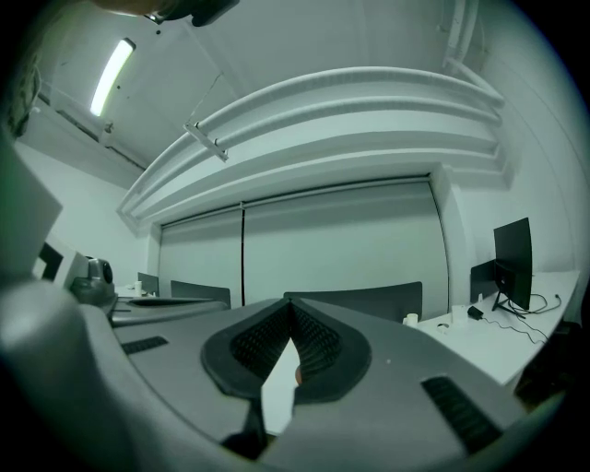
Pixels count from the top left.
Prompt: Which object lies further away from the lens, the surface at [247, 200] or the surface at [348, 229]?
A: the surface at [247, 200] B: the surface at [348, 229]
Response: A: the surface at [247, 200]

Prompt: Which is farther out, the surface at [189, 226] or the surface at [294, 174]?
A: the surface at [294, 174] B: the surface at [189, 226]
Response: B: the surface at [189, 226]

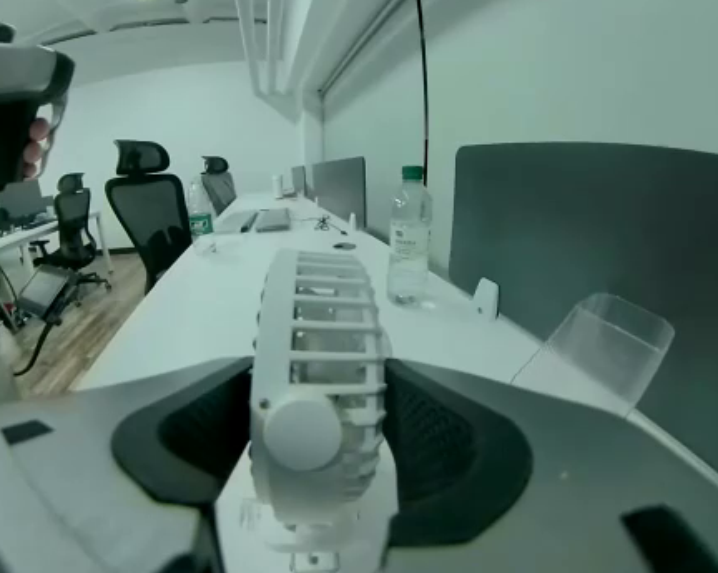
Prompt: Which object lies further away from the lens, the surface at [321, 406] or the surface at [501, 337]?
A: the surface at [501, 337] B: the surface at [321, 406]
Response: A: the surface at [501, 337]

Prompt: Which is farther out, the surface at [504, 196] or the surface at [110, 72]?
A: the surface at [504, 196] B: the surface at [110, 72]
Response: B: the surface at [110, 72]

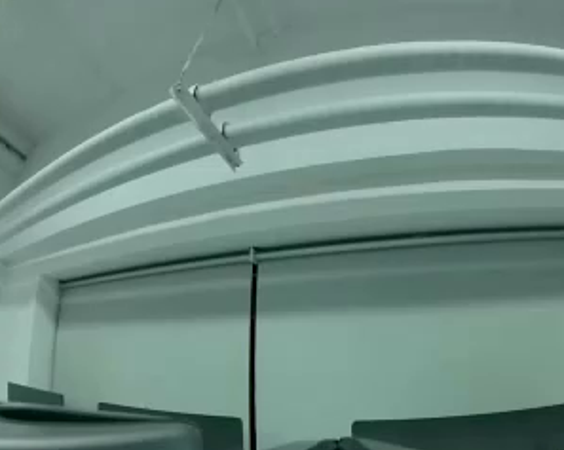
Prompt: Which object lies further away from the lens, the surface at [209, 69] or the surface at [494, 221]?
A: the surface at [494, 221] B: the surface at [209, 69]
Response: B: the surface at [209, 69]

Prompt: Which is farther out, the surface at [126, 219] or the surface at [395, 211]?
A: the surface at [126, 219] B: the surface at [395, 211]
Response: A: the surface at [126, 219]

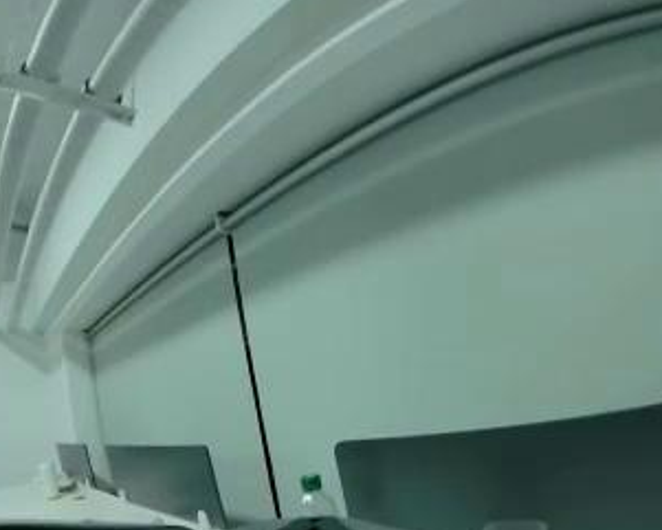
Prompt: Which object lies further away from the lens, the surface at [174, 368] or the surface at [104, 302]?
A: the surface at [174, 368] B: the surface at [104, 302]
Response: B: the surface at [104, 302]

Prompt: Which is farther out, the surface at [31, 260] or the surface at [119, 381]?
A: the surface at [119, 381] B: the surface at [31, 260]
Response: A: the surface at [119, 381]

